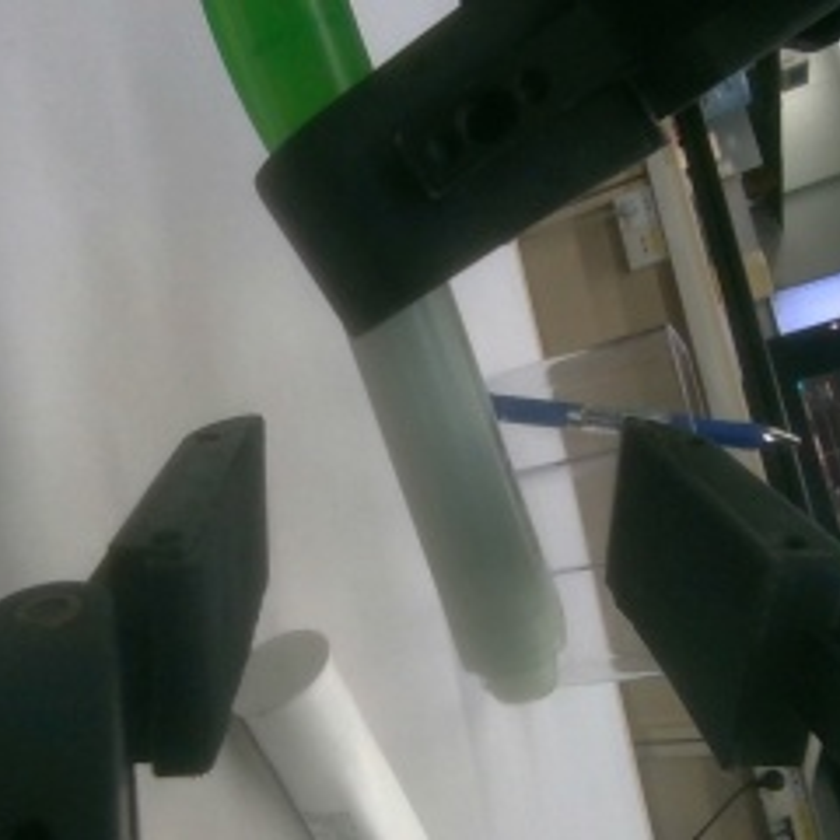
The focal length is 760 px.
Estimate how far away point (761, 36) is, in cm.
6.6
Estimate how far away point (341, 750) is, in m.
0.174
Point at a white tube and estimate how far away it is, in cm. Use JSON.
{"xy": [295, 705], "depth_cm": 16.9}
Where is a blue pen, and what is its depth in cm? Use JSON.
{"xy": [516, 411], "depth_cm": 30.9}
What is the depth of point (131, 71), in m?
0.202
